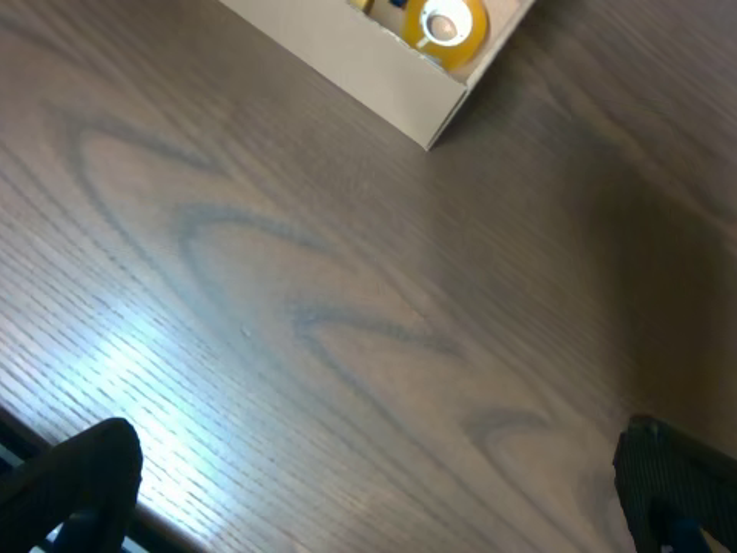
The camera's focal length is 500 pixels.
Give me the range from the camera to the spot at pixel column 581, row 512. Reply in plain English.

The camera is separated from the spot at pixel column 581, row 512 by 336 mm.

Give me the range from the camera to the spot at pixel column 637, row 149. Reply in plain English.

The camera is separated from the spot at pixel column 637, row 149 by 354 mm.

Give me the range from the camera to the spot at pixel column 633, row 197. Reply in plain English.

The camera is separated from the spot at pixel column 633, row 197 by 351 mm.

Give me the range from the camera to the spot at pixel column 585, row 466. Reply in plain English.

The camera is separated from the spot at pixel column 585, row 466 by 337 mm.

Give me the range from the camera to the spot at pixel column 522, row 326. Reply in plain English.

The camera is separated from the spot at pixel column 522, row 326 by 339 mm.

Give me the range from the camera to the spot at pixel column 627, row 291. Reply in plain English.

The camera is separated from the spot at pixel column 627, row 291 by 347 mm.

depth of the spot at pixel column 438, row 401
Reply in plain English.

From where the picture was taken, the spot at pixel column 438, row 401 is about 331 mm away.

